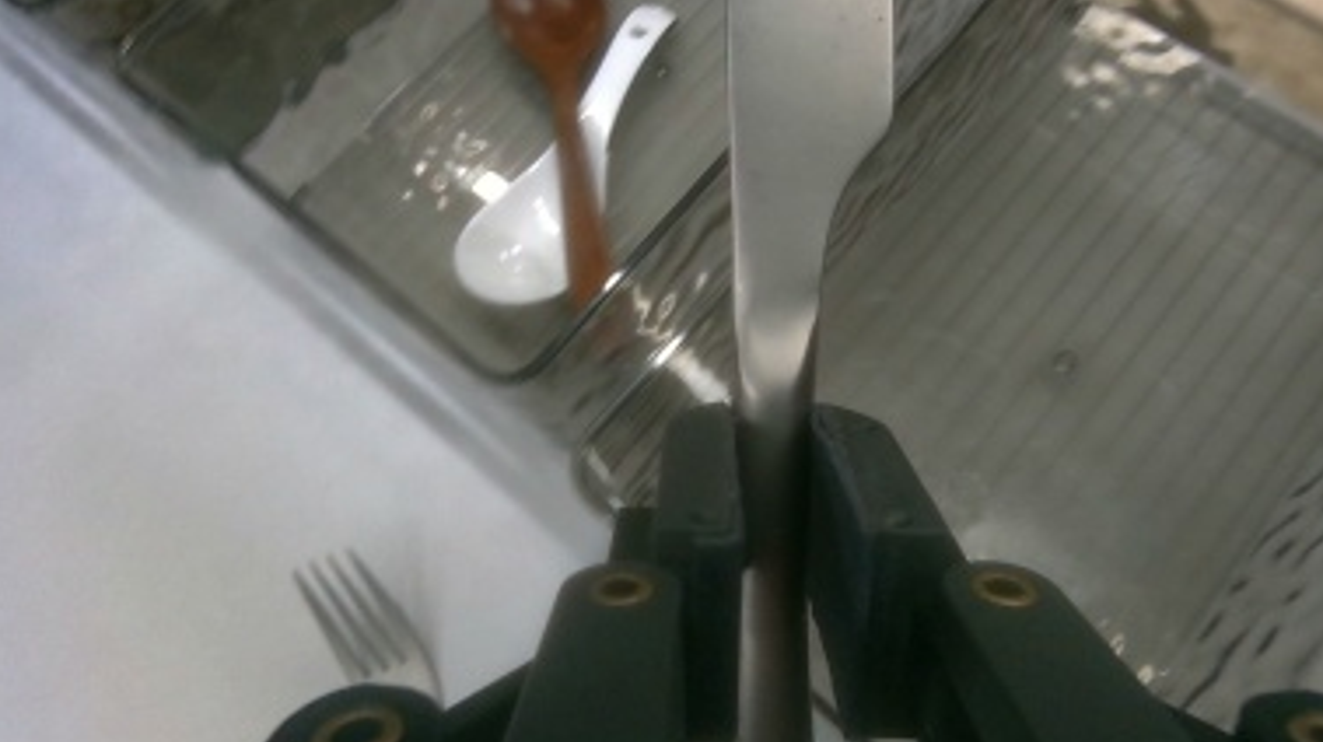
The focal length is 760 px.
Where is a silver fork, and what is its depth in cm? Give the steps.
Location: (365, 628)
Endpoints: (333, 653), (403, 614)
Apparent size = √((403 - 333)² + (653 - 614)²) = 80 px
Real size ≈ 2.4 cm
Depth = focal length · real size / apparent size = 760 · 2.4 / 80 = 22.8 cm
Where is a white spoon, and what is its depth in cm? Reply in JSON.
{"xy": [509, 243], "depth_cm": 24.1}
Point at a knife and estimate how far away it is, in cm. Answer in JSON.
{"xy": [810, 36], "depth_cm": 8.9}
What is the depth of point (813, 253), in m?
0.09
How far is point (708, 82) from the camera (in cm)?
27.9
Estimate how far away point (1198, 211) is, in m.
0.26
